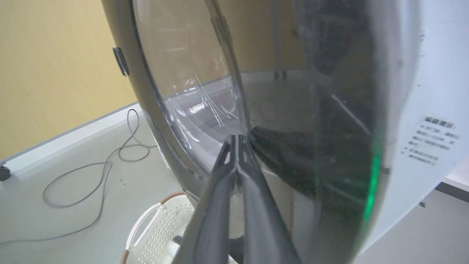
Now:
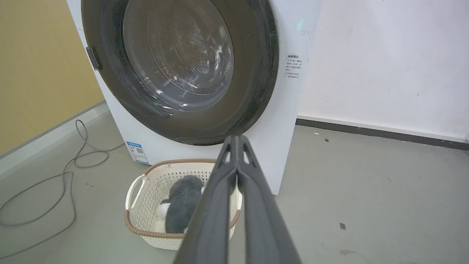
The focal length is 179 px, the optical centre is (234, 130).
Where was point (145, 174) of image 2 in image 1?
[161, 203]
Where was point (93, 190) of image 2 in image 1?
[124, 190]
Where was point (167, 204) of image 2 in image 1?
[177, 246]
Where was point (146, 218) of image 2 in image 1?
[152, 255]
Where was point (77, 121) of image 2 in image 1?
[130, 110]
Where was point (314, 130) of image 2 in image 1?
hidden
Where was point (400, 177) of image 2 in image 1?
out of view
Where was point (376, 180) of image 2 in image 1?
out of view
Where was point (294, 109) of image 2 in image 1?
[398, 208]
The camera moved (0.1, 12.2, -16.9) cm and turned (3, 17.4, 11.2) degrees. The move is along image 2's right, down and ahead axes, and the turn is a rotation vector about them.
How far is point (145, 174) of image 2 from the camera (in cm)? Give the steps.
In image 1: (161, 203)
Lens distortion: small
Corrected for the turn = (161, 203) rotated by (-3, -17.4, -11.2) degrees = (105, 251)
Shift in y = 251 - 174 = 77 px
Pixels from centre = 251 - 130 = 121 px
Depth = (focal length * move down - pixels from centre * move ahead) / shift = (179 * 12.2 - 121 * (-16.9)) / 77 = (2183.8 - (-2044.9)) / 77 = 4228.7 / 77 = 54.9 cm
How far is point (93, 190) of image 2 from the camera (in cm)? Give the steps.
In image 1: (124, 190)
Lens distortion: small
Corrected for the turn = (124, 190) rotated by (-3, -17.4, -11.2) degrees = (46, 253)
Shift in y = 253 - 190 = 63 px
Pixels from centre = 253 - 130 = 123 px
Depth = (focal length * move down - pixels from centre * move ahead) / shift = (179 * 12.2 - 123 * (-16.9)) / 63 = (2183.8 - (-2078.7)) / 63 = 4262.5 / 63 = 67.7 cm
